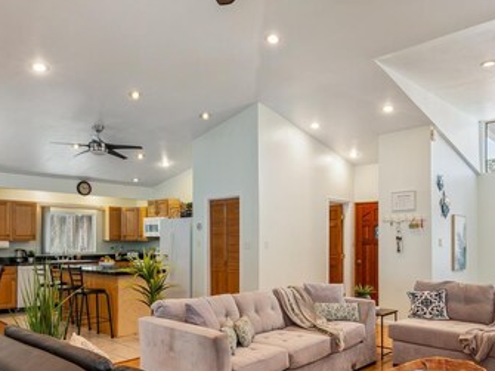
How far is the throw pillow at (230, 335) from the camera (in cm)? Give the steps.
Opposite edges: (225, 317), (233, 355)
True size ≈ 31.1 cm
Size in the image = √((233 - 225)² + (355 - 317)²) = 39 px
Focal length ≈ 420 px
Depth = focal length · true size / size in the image = 420 · 31.1 / 39 = 334.9 cm
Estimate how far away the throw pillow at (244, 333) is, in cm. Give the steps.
Opposite edges: (241, 316), (248, 346)
True size ≈ 25.5 cm
Size in the image = √((248 - 241)² + (346 - 316)²) = 31 px
Depth = focal length · true size / size in the image = 420 · 25.5 / 31 = 345.5 cm
